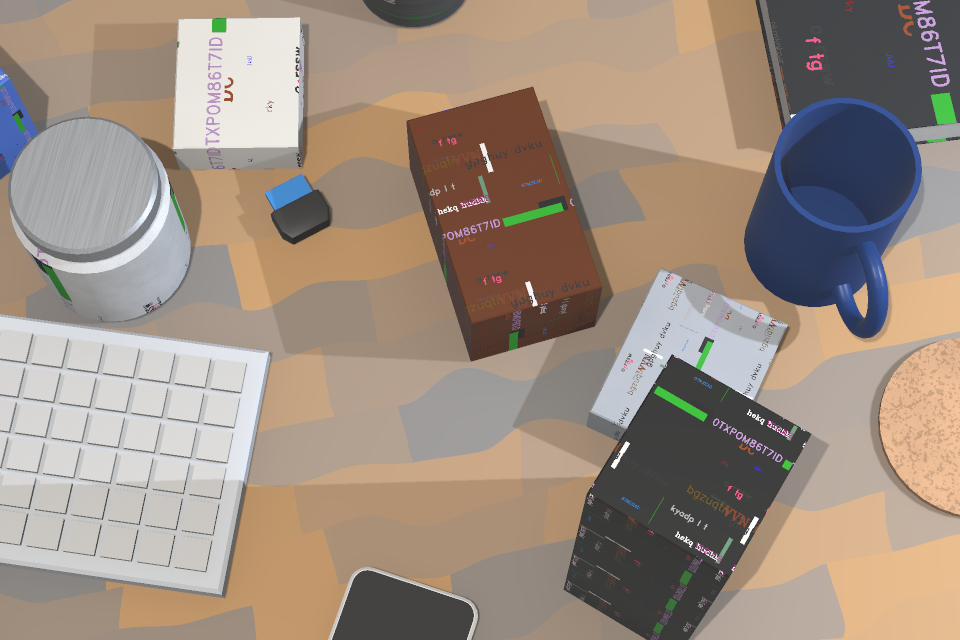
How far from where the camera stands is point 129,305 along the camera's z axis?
95.8 centimetres

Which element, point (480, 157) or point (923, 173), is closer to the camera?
point (480, 157)

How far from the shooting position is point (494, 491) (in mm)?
952

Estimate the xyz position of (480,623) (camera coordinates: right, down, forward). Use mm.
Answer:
(0, 154, 929)

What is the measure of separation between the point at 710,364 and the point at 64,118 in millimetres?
383

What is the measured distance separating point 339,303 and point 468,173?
0.105 m

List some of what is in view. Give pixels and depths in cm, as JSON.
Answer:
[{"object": "plug", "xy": [298, 210], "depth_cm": 99.1}, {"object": "box", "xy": [679, 502], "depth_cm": 74.5}]

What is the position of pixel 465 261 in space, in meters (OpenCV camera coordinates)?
(-0.007, -0.030, 0.928)

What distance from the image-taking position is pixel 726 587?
0.936 m

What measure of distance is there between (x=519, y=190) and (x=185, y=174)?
0.642 feet

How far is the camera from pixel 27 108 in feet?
3.360

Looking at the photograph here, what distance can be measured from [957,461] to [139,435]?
1.390ft

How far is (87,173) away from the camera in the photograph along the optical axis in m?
0.905

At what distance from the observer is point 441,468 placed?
0.956m

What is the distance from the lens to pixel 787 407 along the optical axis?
0.968m

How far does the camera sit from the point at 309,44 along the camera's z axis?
103.8 cm

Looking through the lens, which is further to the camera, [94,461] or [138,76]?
[138,76]
